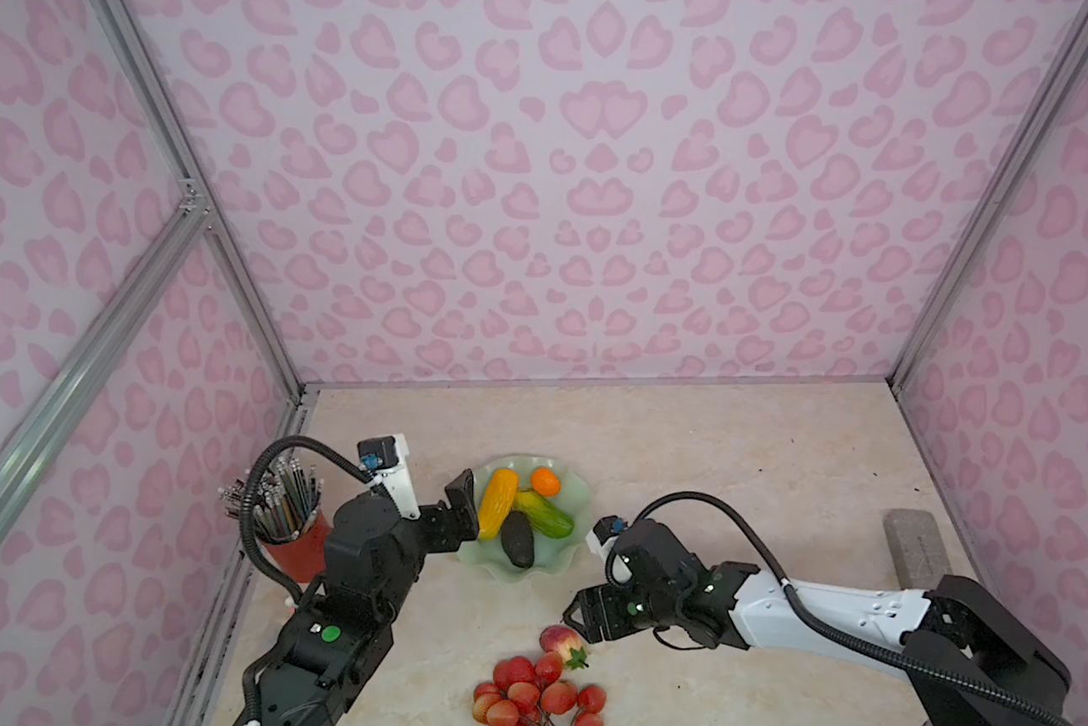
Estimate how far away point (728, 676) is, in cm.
87.3
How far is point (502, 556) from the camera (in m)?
0.979
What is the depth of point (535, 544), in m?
0.991
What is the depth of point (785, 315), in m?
1.158
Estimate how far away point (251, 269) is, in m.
1.063
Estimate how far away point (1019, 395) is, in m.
0.967
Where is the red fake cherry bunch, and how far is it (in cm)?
(527, 705), 78.7 cm
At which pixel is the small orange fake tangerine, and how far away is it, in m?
(546, 482), 1.009 m
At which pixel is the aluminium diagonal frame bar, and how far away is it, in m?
(183, 226), 0.893 m
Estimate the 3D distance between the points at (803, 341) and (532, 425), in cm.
54.0
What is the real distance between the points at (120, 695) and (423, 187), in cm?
80.6
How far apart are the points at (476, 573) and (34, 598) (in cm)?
52.2
